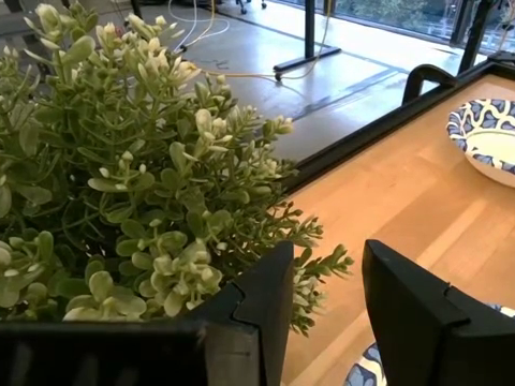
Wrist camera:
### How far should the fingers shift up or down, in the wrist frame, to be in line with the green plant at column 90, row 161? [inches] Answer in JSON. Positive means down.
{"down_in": -1.1}

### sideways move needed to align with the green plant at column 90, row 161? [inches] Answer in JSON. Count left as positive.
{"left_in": 3.0}

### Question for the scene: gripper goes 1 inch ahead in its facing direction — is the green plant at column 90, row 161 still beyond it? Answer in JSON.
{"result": false}

